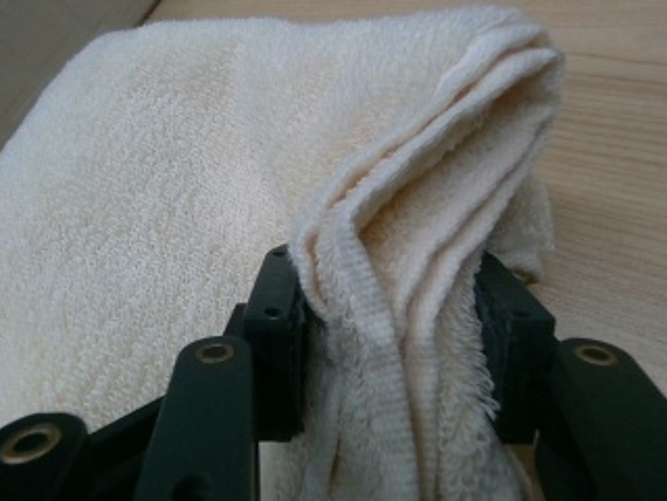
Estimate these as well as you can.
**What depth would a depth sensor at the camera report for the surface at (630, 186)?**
approx. 116 millimetres

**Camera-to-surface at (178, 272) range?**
approx. 96 millimetres

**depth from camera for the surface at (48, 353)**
approx. 93 millimetres

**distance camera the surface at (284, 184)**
approx. 94 millimetres

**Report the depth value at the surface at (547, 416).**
approx. 69 millimetres

